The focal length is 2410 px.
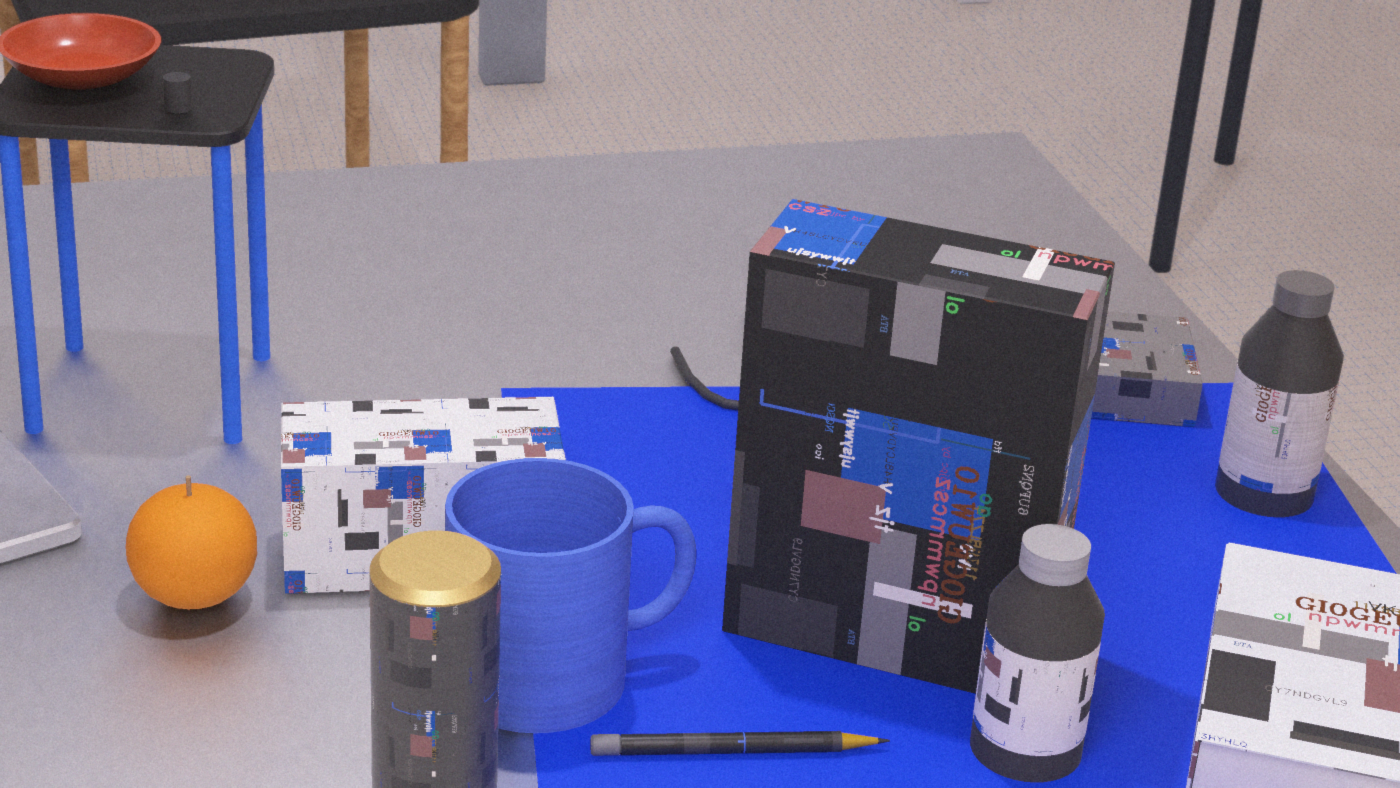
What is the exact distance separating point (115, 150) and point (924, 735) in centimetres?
222.7

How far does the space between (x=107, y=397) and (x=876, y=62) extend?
232.9 centimetres

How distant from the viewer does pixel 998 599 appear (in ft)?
3.50

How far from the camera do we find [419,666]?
968 millimetres

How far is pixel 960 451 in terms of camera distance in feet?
3.56

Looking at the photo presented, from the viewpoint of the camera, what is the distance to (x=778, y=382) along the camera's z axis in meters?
1.10

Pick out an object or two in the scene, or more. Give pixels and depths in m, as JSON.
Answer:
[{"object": "box", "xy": [388, 474], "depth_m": 1.159}]

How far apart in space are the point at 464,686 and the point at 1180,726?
1.169 ft

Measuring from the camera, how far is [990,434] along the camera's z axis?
3.534 ft

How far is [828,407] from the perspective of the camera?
109.9 centimetres

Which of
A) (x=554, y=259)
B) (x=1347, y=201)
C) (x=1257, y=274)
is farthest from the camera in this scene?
(x=1347, y=201)

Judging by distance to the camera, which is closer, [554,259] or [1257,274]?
[554,259]

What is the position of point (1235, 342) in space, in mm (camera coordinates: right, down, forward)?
(624, -60, 2813)

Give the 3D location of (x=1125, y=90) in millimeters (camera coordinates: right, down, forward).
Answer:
(617, -440, 3502)

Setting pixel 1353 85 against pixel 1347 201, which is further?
pixel 1353 85

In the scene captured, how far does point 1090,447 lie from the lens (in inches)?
53.40

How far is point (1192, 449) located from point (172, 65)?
1.971ft

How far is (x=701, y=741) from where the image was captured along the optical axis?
1.08 m
